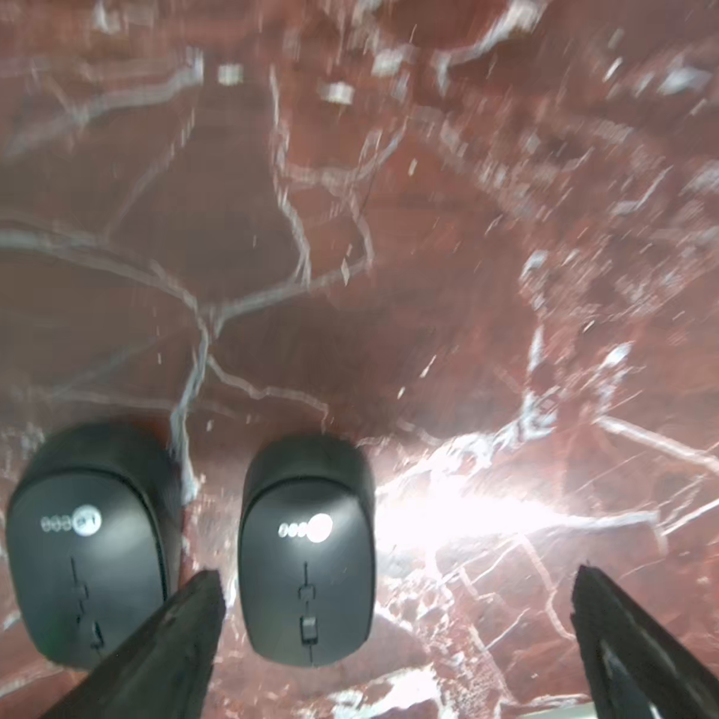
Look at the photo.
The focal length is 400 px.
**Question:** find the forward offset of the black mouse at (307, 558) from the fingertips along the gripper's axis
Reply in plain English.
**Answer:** It's 52 millimeters.

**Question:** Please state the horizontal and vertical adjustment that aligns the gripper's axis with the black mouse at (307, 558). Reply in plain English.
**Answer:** It's 37 millimeters to the left and 58 millimeters down.

